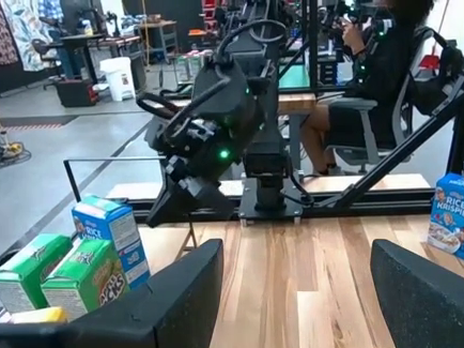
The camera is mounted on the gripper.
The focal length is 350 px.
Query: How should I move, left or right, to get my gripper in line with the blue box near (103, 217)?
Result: Left.
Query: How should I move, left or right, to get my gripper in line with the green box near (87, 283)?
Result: Left.
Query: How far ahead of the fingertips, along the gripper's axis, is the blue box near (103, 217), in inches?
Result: 10.9 in.
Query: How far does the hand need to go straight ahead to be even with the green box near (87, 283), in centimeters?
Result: 19.0 cm.
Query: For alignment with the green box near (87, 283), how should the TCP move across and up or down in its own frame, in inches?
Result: 7.5 in left, then 5.5 in down.
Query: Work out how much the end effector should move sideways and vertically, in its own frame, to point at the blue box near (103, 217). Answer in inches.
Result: 8.3 in left, then 4.3 in down.
